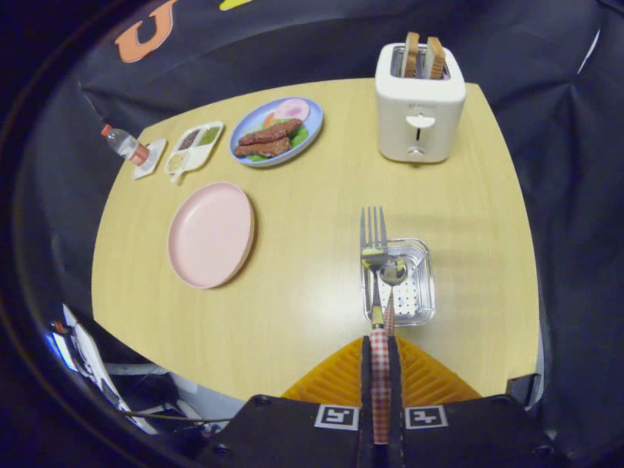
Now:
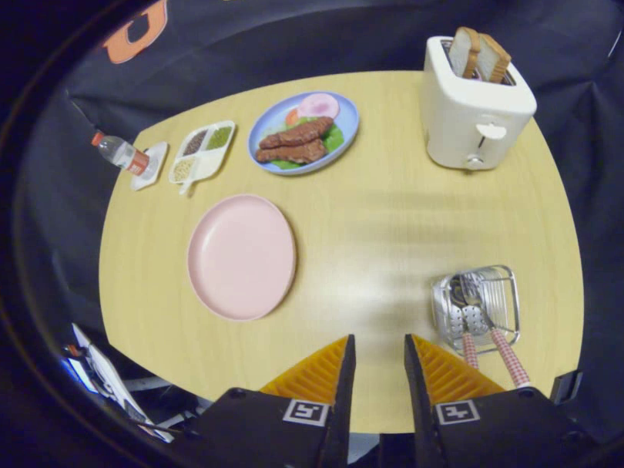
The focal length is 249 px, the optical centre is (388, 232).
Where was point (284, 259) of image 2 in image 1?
[243, 237]
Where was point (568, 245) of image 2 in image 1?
[520, 237]
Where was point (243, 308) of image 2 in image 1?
[204, 278]
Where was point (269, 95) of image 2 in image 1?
[255, 100]
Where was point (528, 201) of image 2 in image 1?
[476, 193]
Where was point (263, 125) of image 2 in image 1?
[245, 125]
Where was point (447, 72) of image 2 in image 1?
[384, 73]
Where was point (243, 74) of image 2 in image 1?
[236, 80]
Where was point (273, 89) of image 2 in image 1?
[259, 94]
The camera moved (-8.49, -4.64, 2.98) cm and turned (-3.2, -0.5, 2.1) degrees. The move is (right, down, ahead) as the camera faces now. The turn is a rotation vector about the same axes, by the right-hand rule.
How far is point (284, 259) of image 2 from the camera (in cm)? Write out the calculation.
Same point in image 1: (243, 237)
Lens distortion: too large to triangulate
Depth ≈ 33.5 cm
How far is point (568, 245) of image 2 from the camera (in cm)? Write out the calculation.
Same point in image 1: (520, 237)
Lens distortion: too large to triangulate
Depth ≈ 35.0 cm
